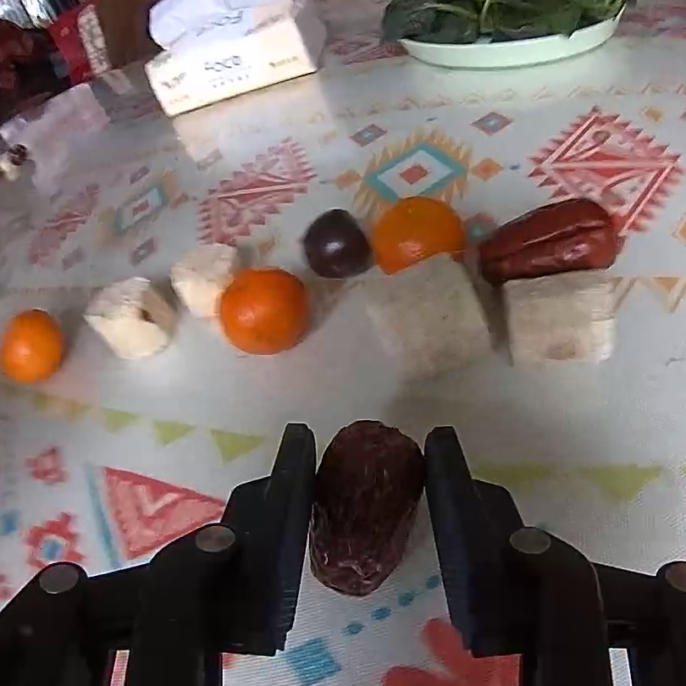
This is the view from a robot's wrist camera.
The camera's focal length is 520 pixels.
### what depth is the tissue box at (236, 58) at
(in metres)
About 0.37 metres.

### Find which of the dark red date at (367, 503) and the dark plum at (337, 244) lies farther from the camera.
The dark plum.

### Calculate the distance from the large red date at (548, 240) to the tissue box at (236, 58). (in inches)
About 13 inches.

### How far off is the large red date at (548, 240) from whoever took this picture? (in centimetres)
About 16 centimetres.

